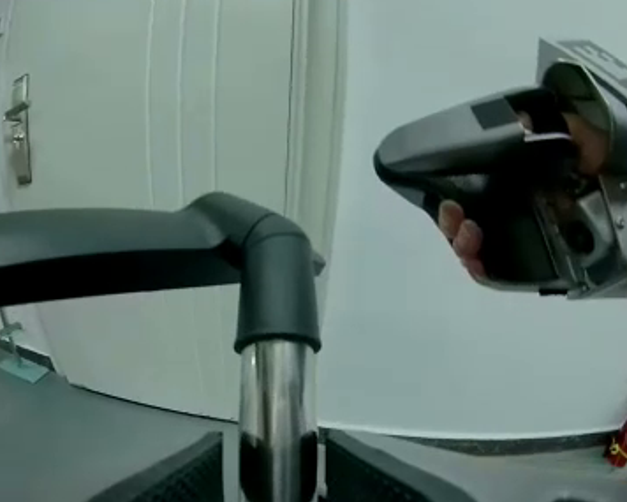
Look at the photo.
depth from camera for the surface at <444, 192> 16cm
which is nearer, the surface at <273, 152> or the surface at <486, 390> the surface at <273, 152>
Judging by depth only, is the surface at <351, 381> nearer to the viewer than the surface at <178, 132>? no
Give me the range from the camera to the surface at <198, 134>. 54cm
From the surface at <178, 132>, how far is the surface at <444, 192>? 58cm
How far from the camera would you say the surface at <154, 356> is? 68cm
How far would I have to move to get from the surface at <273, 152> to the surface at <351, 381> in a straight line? 61cm
